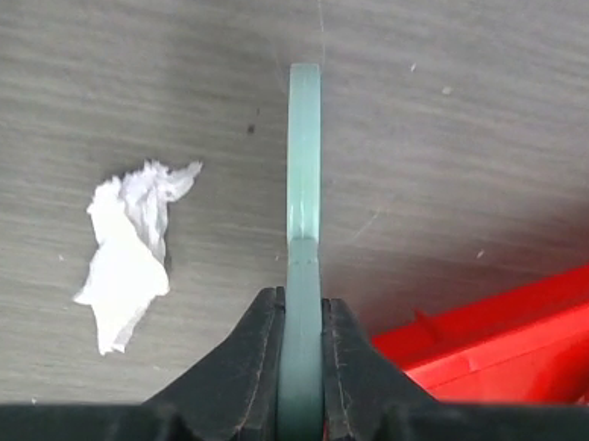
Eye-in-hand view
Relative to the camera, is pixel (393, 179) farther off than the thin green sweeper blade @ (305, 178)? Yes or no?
Yes.
